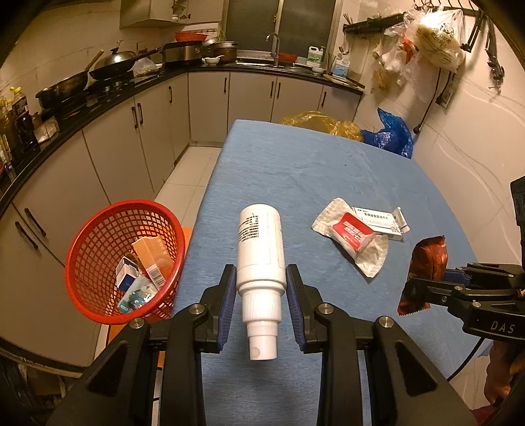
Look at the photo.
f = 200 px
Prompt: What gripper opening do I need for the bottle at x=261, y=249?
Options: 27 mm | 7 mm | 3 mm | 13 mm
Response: 27 mm

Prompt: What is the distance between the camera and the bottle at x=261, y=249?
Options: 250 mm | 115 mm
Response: 115 mm

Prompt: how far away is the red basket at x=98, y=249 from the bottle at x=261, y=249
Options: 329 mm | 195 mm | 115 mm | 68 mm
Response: 329 mm

